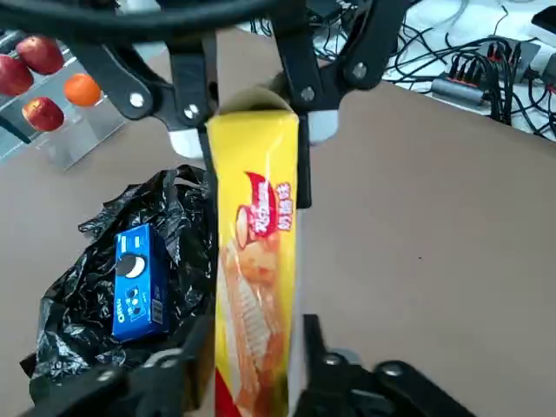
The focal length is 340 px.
Q1. you're the gripper. is the yellow-orange snack packet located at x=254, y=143 less than 40 mm from your fingertips?
A1. No

